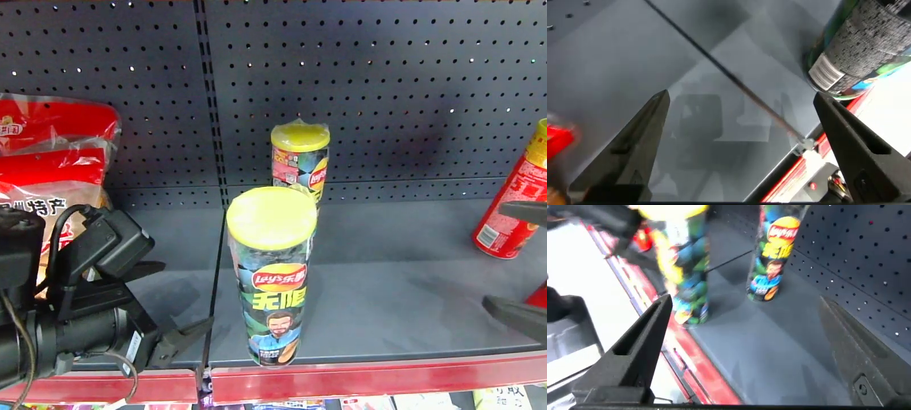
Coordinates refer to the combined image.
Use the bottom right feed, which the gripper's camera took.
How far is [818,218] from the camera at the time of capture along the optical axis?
14.03 inches

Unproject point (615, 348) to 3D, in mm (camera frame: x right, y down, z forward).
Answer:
(-51, 18, 84)

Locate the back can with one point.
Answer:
[775,256]

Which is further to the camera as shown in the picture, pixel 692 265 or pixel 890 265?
pixel 890 265

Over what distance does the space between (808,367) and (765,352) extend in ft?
0.242

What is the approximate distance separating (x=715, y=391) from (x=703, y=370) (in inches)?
1.45

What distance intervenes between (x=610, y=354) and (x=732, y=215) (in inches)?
21.83

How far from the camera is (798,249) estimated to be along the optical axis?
42.4 centimetres

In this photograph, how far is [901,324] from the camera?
330 mm

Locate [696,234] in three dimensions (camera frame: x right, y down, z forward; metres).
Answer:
(-0.036, -0.083, 0.207)

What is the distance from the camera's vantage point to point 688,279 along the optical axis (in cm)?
25.1

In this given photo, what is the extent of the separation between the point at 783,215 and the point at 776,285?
0.455 feet

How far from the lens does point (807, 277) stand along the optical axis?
43.9cm

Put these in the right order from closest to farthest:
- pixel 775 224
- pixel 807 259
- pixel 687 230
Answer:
pixel 687 230, pixel 775 224, pixel 807 259

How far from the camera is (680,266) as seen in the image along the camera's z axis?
0.231 m

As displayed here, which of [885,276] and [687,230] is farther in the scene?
[885,276]

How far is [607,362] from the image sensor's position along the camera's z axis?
0.077 m

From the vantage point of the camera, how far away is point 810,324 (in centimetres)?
36.5
